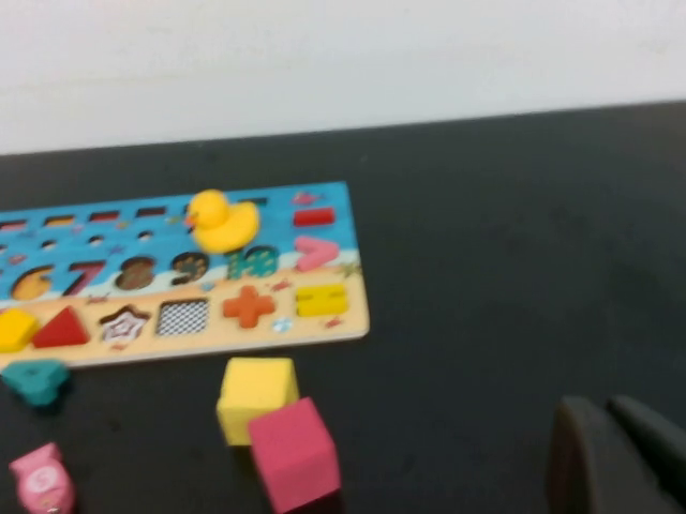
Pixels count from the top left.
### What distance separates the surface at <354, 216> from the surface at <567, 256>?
14 cm

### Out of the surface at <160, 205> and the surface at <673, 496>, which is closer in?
the surface at <673, 496>

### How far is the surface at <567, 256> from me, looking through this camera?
41 cm

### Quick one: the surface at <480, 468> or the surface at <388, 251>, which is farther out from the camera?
the surface at <388, 251>

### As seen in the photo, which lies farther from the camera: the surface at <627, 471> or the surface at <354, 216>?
the surface at <354, 216>

